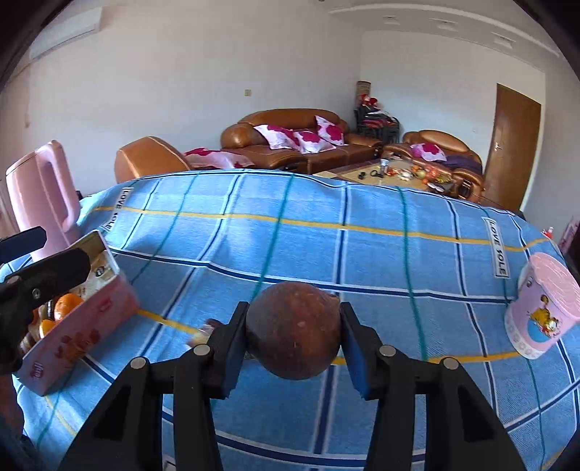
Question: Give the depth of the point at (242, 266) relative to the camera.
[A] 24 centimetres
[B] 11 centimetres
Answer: [A] 24 centimetres

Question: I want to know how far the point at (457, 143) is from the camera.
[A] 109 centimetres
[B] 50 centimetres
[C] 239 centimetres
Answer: [C] 239 centimetres

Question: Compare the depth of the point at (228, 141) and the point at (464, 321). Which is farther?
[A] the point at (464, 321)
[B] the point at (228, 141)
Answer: [B] the point at (228, 141)

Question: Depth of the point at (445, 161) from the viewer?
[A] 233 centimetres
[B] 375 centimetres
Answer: [A] 233 centimetres

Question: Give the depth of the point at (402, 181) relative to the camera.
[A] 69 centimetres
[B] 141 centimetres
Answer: [B] 141 centimetres

